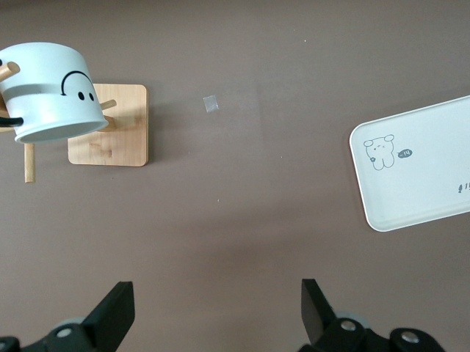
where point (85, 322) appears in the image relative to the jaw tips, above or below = below
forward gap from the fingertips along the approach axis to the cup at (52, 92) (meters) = 0.133
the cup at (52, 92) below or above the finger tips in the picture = above
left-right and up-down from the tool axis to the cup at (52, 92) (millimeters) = left 177; up 139
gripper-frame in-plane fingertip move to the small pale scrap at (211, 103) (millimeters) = left 42; up 175
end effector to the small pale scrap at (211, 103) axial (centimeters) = 40.8
